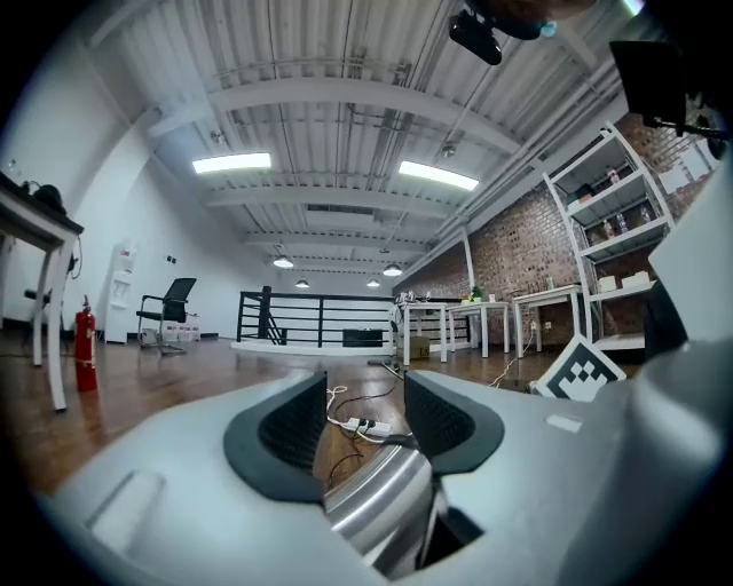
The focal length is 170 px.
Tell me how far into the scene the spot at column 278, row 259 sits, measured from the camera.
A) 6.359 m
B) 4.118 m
B) 4.118 m
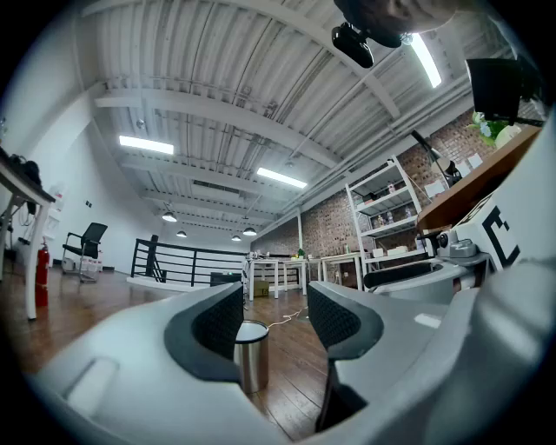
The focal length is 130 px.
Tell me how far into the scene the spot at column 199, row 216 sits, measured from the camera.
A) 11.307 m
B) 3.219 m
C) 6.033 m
C) 6.033 m
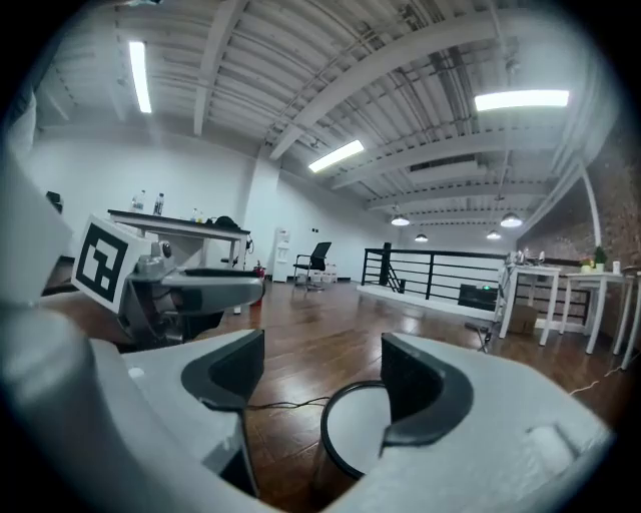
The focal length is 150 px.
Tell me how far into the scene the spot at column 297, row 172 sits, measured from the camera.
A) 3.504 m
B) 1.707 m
A) 3.504 m
